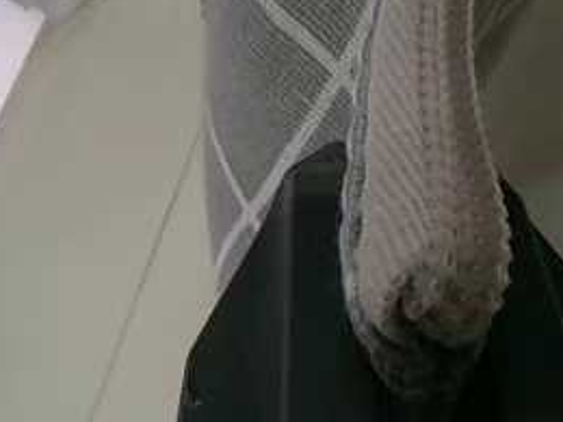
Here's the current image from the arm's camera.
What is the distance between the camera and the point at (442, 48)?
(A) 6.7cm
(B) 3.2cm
(A) 6.7cm
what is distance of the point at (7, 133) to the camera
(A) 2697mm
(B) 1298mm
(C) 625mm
(C) 625mm
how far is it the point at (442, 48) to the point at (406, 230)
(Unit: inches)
0.6in
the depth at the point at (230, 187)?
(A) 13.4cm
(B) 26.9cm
(A) 13.4cm
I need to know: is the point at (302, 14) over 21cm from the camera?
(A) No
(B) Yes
(A) No
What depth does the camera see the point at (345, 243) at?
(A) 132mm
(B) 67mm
(B) 67mm
